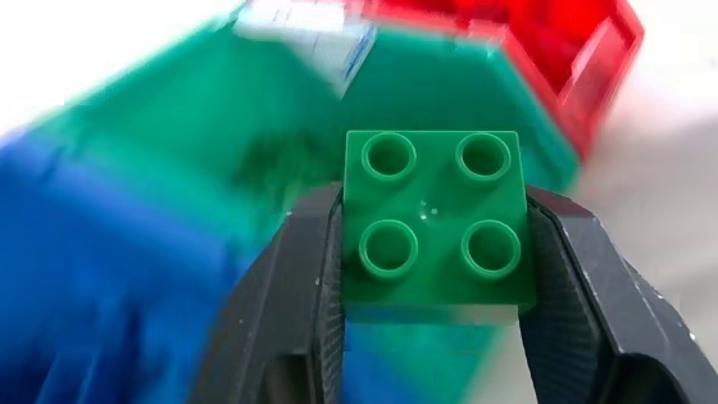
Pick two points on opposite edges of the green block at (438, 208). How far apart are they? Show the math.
True span ≈ 3.3 cm
Edges: (438, 132), (438, 321)
Span in pixels = 321 − 132 = 189 px
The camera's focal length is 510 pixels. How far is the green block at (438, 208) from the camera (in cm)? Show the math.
Depth = focal length × true span / span in pixels = 510 × 3.3 / 189 = 8.9 cm
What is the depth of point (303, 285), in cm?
6.4
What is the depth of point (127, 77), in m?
0.205
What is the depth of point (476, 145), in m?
0.090
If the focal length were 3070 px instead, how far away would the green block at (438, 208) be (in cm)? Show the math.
Depth = focal length × true span / span in pixels = 3070 × 3.3 / 189 = 53.6 cm
